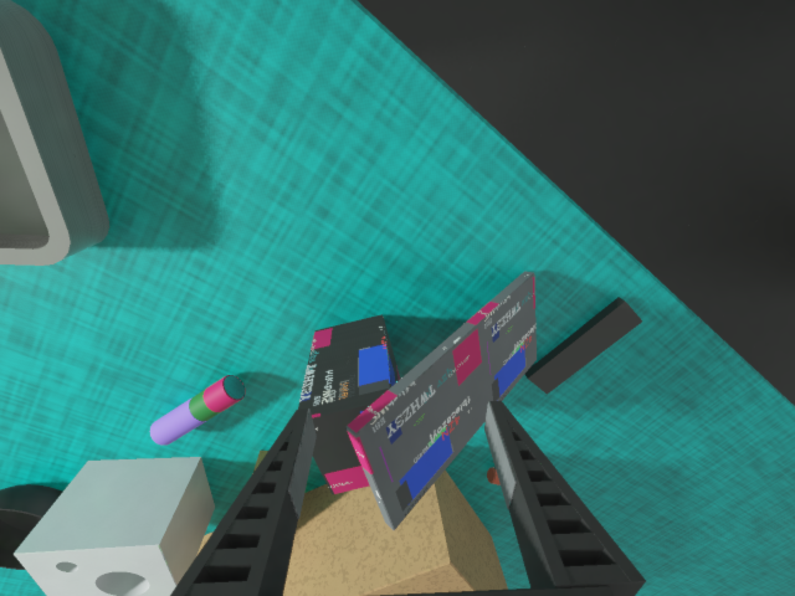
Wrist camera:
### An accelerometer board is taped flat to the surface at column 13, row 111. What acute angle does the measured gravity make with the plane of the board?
90°

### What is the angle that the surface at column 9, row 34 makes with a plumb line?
0°

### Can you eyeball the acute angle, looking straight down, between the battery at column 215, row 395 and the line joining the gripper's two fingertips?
31°

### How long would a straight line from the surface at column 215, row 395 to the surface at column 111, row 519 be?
0.104 m

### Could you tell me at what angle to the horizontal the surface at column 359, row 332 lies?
90°

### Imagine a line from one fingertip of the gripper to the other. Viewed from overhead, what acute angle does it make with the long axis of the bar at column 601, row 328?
46°

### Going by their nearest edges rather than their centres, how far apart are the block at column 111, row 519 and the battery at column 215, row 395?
0.030 m

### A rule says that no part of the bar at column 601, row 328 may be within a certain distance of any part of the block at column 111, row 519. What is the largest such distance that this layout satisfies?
0.251 m

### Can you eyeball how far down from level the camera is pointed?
62°

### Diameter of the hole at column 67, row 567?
0.012 m

